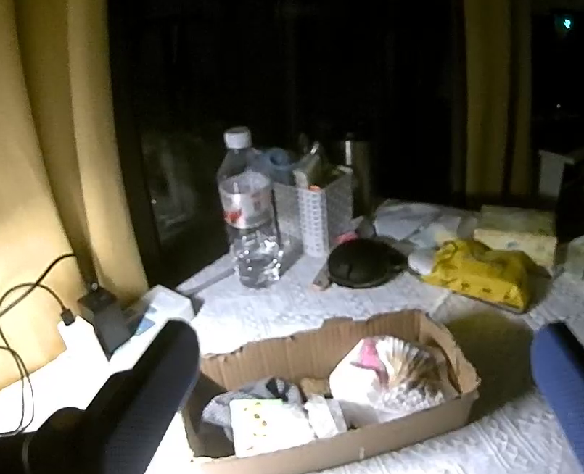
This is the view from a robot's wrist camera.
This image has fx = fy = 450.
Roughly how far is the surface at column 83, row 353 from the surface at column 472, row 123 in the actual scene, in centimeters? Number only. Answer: 86.8
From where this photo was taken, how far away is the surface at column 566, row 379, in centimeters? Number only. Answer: 8.4
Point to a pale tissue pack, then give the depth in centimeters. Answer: column 517, row 234, 56.2 centimetres
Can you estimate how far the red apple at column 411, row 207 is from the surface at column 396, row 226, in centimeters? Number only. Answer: No red apple in this image.
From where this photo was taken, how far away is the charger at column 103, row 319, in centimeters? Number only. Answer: 47.1
